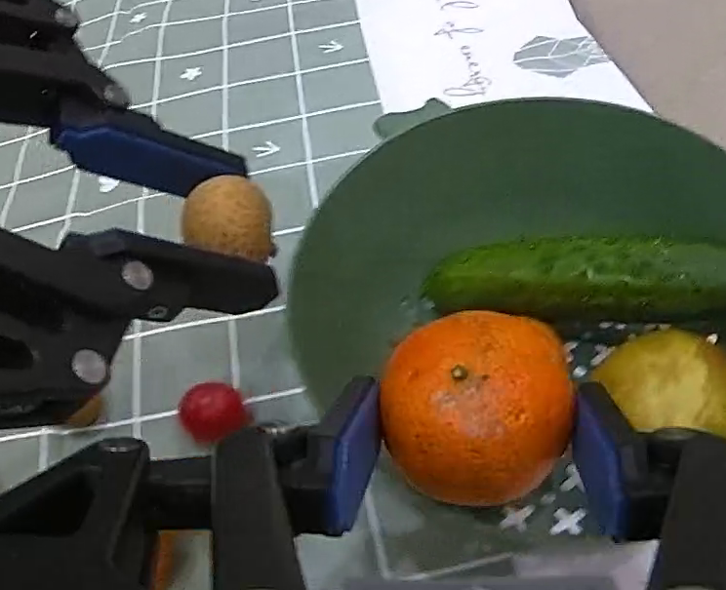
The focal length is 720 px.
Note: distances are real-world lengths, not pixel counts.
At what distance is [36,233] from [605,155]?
32.1 cm

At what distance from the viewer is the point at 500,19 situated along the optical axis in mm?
484

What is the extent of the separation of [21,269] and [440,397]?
0.082 meters

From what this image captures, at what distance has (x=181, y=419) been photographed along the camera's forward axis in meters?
0.306

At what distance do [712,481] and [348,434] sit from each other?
5.6 cm

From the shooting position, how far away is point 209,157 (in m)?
0.195

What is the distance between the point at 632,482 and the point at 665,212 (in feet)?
0.760

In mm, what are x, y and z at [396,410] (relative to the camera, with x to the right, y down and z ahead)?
(6, 21, 134)

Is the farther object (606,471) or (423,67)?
(423,67)

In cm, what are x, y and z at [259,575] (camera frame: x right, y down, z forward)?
(-1.1, 2.7, 6.7)

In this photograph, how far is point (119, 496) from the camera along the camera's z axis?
8.2 centimetres

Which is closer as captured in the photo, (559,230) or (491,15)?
(559,230)

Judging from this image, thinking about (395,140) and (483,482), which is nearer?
(483,482)

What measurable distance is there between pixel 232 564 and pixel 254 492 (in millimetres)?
16

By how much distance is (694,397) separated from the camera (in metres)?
0.231

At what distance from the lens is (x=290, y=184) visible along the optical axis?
15.86 inches

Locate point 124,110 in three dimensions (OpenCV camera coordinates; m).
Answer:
(-0.063, -0.046, 0.179)

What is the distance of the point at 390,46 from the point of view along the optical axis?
47.5 cm

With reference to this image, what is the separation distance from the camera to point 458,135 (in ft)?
1.005

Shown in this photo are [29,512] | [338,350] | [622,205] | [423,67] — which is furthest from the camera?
[423,67]

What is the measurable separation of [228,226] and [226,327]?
173 mm

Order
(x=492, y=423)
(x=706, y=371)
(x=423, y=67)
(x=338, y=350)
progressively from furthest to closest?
(x=423, y=67) → (x=338, y=350) → (x=706, y=371) → (x=492, y=423)

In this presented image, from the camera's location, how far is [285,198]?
39.8cm
